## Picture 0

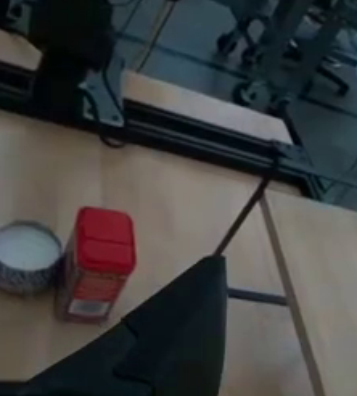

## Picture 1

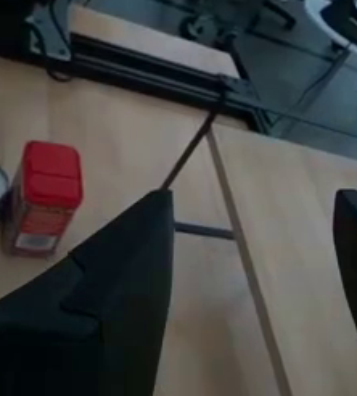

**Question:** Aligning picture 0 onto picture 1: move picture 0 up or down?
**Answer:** up

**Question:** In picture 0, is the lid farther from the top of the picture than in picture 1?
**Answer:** yes

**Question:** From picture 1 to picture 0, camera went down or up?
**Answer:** up

